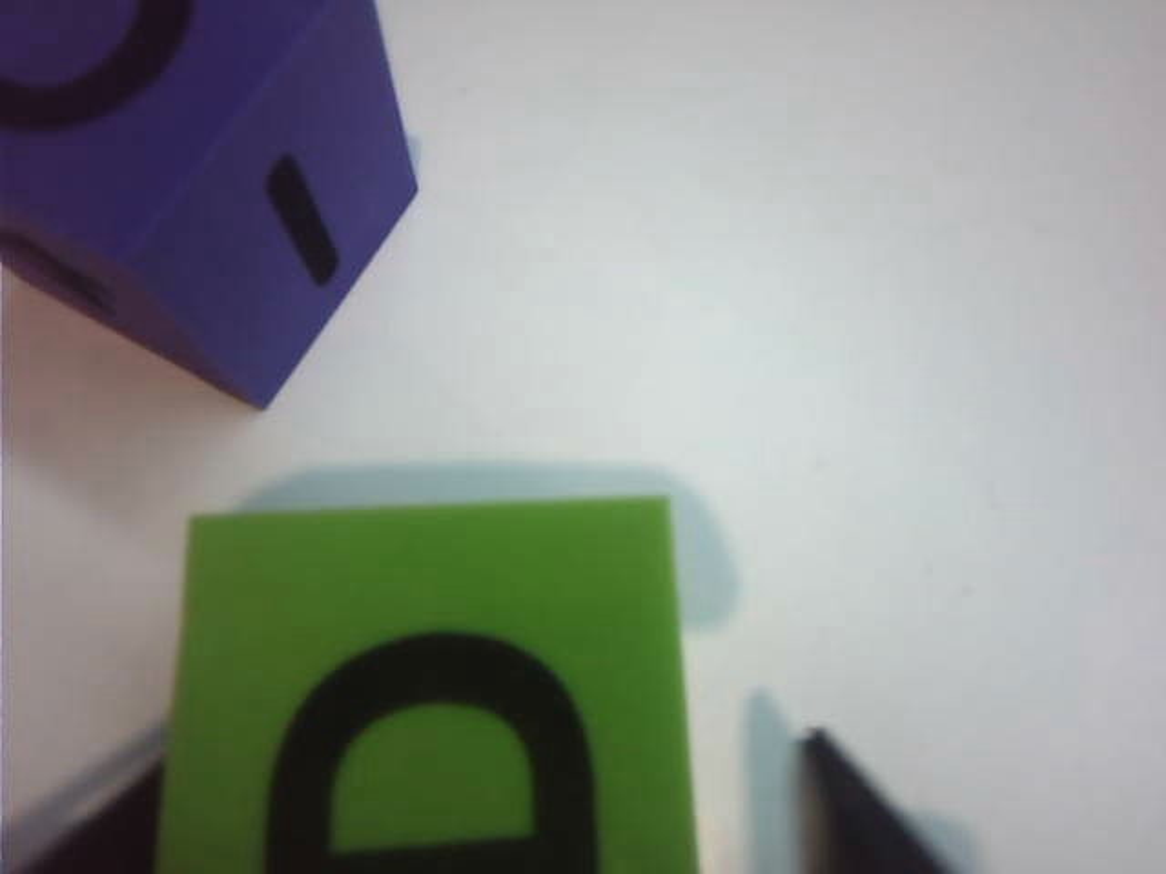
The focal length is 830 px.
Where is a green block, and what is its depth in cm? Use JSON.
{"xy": [423, 687], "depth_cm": 8.3}
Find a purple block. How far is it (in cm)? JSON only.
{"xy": [208, 172], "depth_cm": 9.9}
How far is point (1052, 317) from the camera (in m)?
0.155
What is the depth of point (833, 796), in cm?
8.7
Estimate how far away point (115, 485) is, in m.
0.137
